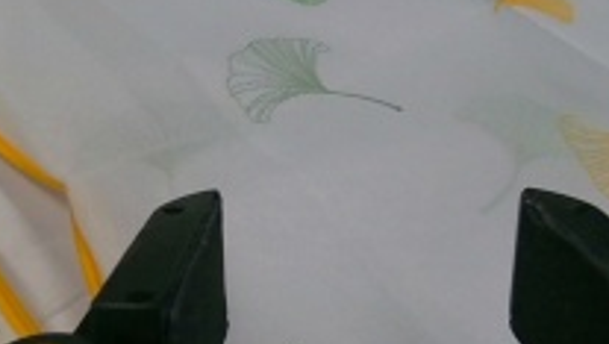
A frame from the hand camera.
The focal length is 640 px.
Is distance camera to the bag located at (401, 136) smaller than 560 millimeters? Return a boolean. true
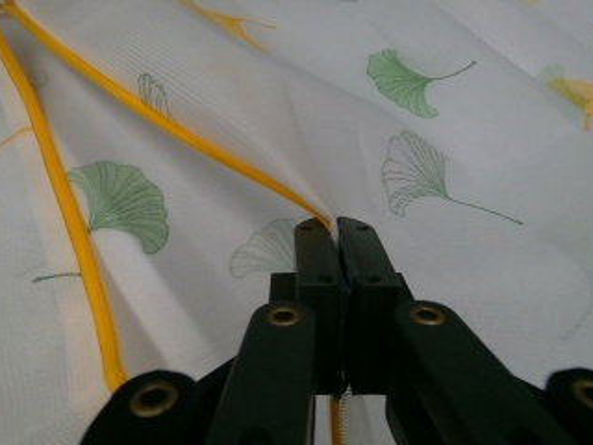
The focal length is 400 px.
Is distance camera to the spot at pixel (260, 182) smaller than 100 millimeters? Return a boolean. false
